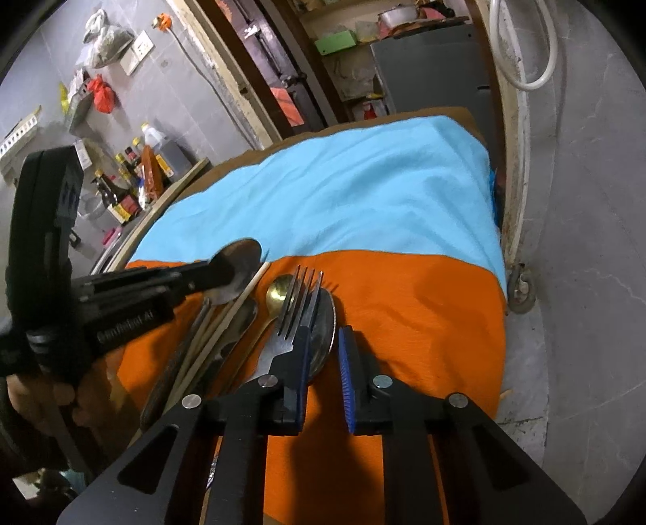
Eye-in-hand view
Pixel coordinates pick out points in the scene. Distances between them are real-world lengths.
**Question:** How far off is the spot at pixel (119,241) from the spot at pixel (147,269)? Roughly is fine.
**Answer:** ~0.88 metres.

**Question:** distance between the spot at pixel (500,308) and the spot at pixel (438,77)? Roughly is fine.
**Answer:** ~0.94 metres.

**Question:** Please determine how far apart the spot at pixel (280,310) and the spot at pixel (273,246) are. Roughly is fine.
**Answer:** ~0.06 metres.

**Question:** From where this photo was taken, how far away is the spot at pixel (119,241)? Roughly is fine.
**Answer:** ~0.74 metres.

**Question:** depth check: the spot at pixel (273,246) beyond the spot at pixel (280,310)?
**Answer:** Yes.

**Question:** 0.07 metres — is the spot at pixel (147,269) closer than that to the camera?
**Answer:** No.

**Question:** Between the spot at pixel (438,77) and the spot at pixel (366,331), which is nearer the lens?
**Answer:** The spot at pixel (366,331).

